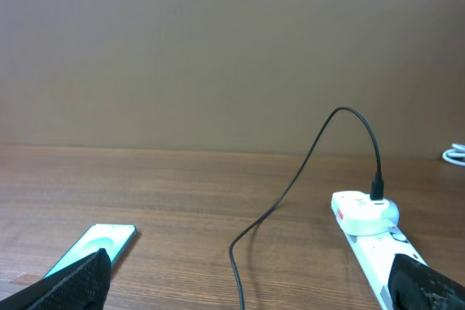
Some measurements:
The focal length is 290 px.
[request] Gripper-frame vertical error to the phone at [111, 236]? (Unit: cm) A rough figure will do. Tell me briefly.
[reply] The gripper should go 18 cm down.
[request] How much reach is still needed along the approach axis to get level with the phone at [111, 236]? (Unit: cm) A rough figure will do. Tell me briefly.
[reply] 23 cm in the pointing direction.
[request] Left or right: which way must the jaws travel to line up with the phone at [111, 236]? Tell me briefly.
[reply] From what I can see, left.
